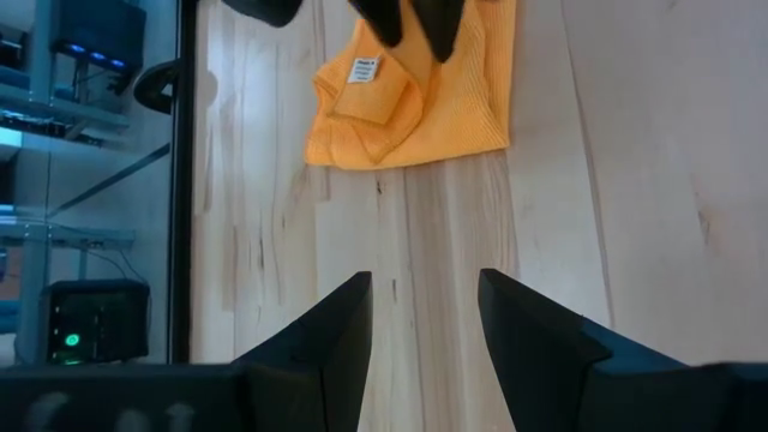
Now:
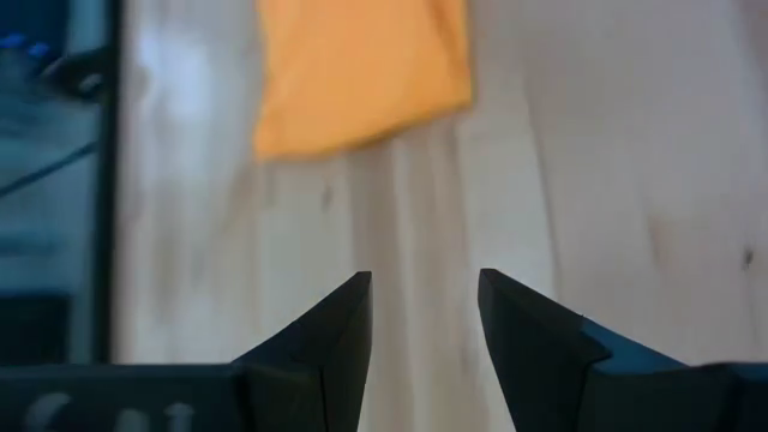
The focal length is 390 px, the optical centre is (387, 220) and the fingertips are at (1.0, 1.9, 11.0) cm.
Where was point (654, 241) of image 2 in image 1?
[703, 233]
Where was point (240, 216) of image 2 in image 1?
[299, 213]
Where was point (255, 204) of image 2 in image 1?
[312, 203]
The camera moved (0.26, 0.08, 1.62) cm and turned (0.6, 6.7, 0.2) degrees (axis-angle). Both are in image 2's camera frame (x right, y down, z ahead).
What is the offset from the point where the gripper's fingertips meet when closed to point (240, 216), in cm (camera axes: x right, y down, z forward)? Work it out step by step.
Same point in image 1: (299, 213)
Lens distortion: small
Corrected for the turn = (299, 213) rotated by (-0.6, -6.7, -0.2) degrees = (250, 217)
Parallax in x = 250 - 240 = 10 px
Pixels from centre = 250 - 387 = -137 px
Depth = (focal length × move right - pixels from centre × move ahead) / parallax = (390 × 0.26 - (-137) × 1.62) / 10 = (101.4 - (-221.94)) / 10 = 323.34 / 10 = 32.3 cm
Right of the camera = (x - centre x) × depth / focal length = (240 - 387) × 32.3 / 390 = -12.2 cm
Down from the camera = (y - centre y) × depth / focal length = (216 - 220) × 32.3 / 390 = -0.3 cm
Offset = (right, down, depth) - fingertips = (-12.2, -0.3, 32.3) - (1.0, 1.9, 11.0) = (-13.2, -2.2, 21.3) cm
Would closing now pinch that exact spot? no
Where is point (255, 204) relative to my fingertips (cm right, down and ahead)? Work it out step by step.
Same point in image 1: (312, 203)
Lens distortion: small
Corrected for the turn = (312, 203) rotated by (-0.6, -6.7, -0.2) degrees = (263, 207)
Parallax in x = 263 - 255 = 8 px, too small to triangulate
Depth by eye ≈ 32.0 cm
Right of the camera = (x - centre x) × depth / focal length = (255 - 387) × 32.0 / 390 = -10.8 cm
Down from the camera = (y - centre y) × depth / focal length = (204 - 220) × 32.0 / 390 = -1.3 cm
Offset = (right, down, depth) - fingertips = (-10.8, -1.3, 32.0) - (1.0, 1.9, 11.0) = (-11.8, -3.2, 21.0) cm
Would closing now pinch that exact spot? no
